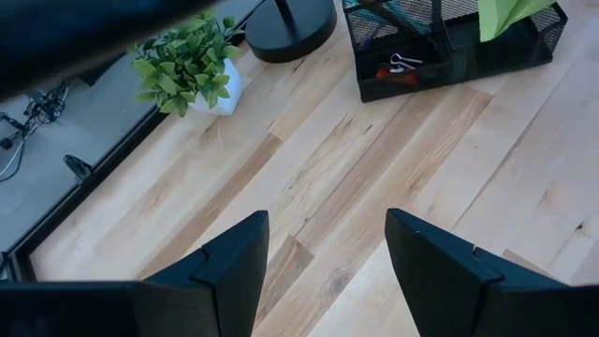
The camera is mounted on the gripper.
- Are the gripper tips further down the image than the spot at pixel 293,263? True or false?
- False
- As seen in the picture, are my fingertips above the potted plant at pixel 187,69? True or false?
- False
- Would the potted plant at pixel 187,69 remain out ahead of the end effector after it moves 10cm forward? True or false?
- True
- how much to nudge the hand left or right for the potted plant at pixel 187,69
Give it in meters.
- Left by 0.147m
